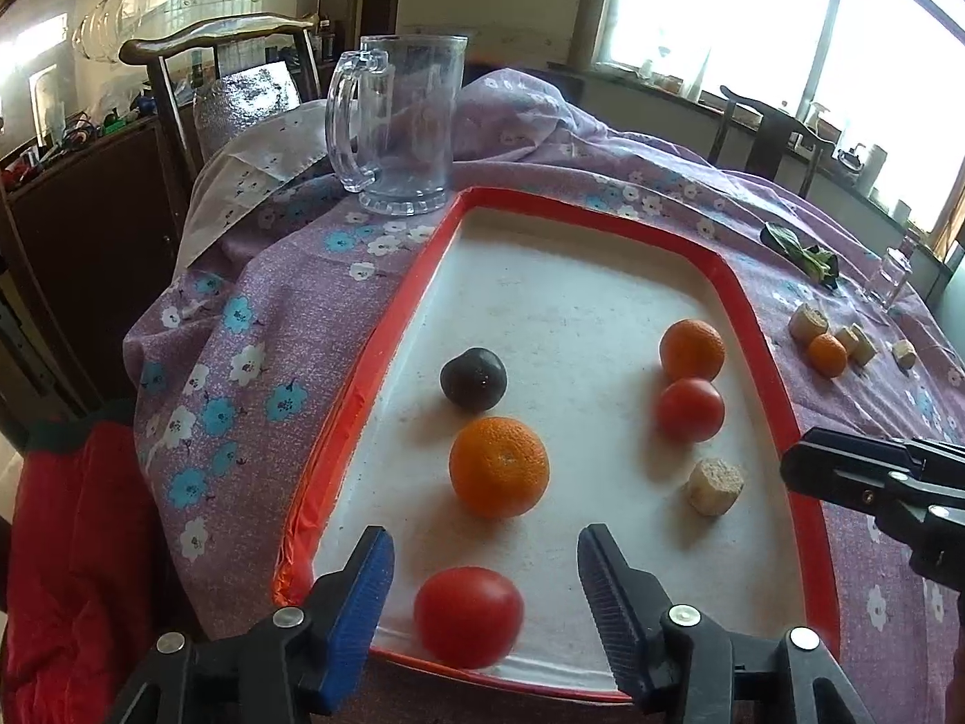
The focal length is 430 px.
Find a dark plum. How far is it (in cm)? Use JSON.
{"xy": [473, 379], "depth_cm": 17.5}
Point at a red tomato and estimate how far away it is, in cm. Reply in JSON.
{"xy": [468, 617], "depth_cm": 10.9}
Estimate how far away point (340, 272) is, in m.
0.250
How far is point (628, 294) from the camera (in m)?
0.266
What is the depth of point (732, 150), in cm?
112.6
